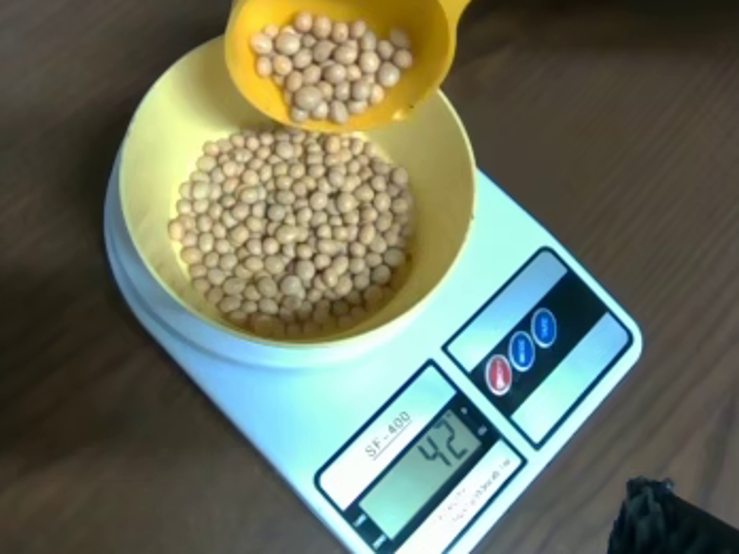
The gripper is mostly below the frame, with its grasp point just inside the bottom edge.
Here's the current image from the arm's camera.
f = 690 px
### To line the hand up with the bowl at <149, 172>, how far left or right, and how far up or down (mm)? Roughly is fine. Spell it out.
left: fifty-two millimetres and up: zero millimetres

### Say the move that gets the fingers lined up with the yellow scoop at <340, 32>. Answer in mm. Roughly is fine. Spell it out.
right: fourteen millimetres and up: fifty-one millimetres

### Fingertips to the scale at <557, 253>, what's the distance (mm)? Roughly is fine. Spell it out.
two hundred thirty-nine millimetres

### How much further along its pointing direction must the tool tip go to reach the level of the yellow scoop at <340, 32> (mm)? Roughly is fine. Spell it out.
one hundred forty-one millimetres

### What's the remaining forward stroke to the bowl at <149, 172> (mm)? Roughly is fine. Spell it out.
one hundred seventy-one millimetres

